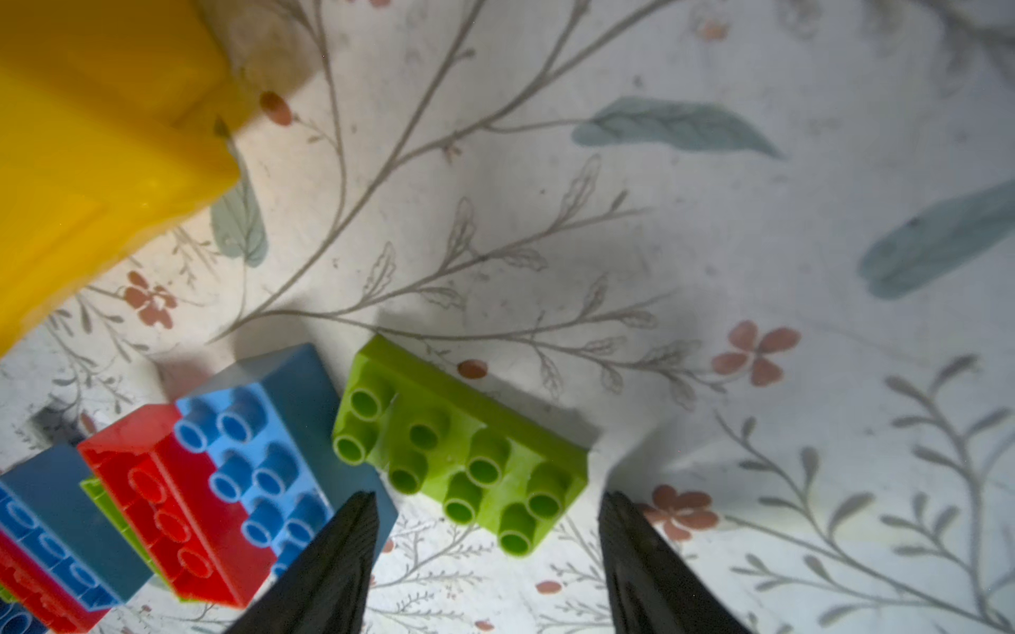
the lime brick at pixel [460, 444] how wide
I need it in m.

0.033 m

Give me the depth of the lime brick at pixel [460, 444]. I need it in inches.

3.5 in

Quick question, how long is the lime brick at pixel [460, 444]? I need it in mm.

58 mm

